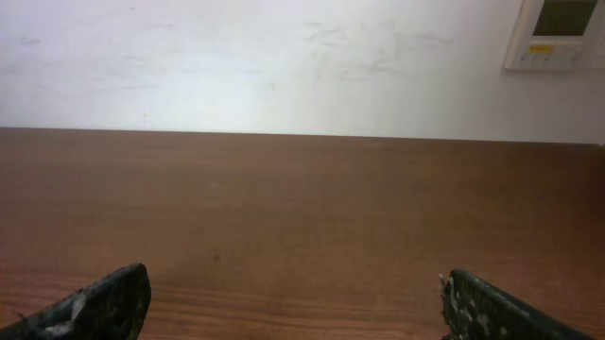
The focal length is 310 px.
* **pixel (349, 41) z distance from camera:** 54 centimetres
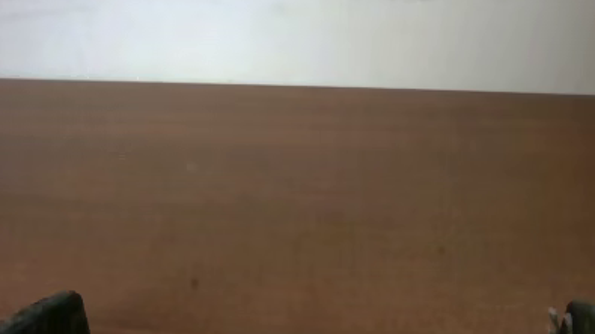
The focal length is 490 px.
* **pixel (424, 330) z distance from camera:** 30 centimetres
